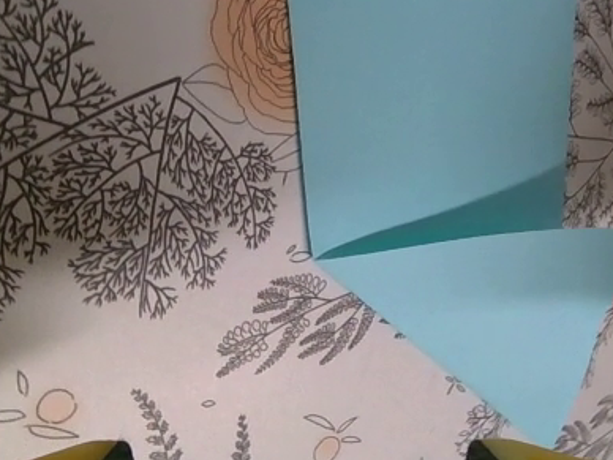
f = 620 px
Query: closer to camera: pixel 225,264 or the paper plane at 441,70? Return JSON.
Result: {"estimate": "pixel 225,264"}
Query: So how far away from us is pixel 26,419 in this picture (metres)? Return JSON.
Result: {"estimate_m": 0.113}
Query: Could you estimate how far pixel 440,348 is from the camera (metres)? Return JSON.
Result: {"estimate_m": 0.181}
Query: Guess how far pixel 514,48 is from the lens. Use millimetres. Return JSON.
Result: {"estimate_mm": 180}
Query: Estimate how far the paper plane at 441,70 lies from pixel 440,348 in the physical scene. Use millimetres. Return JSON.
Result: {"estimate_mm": 79}
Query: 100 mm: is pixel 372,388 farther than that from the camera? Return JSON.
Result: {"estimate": true}
